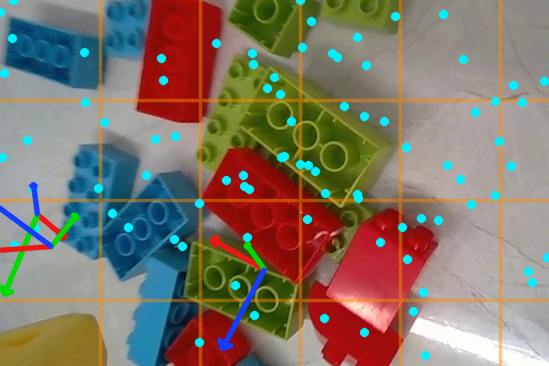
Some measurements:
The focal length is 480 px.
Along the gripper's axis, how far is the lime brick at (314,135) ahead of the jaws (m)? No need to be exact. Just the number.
0.13
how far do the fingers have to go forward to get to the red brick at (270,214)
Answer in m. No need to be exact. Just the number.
0.12
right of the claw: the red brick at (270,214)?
nope
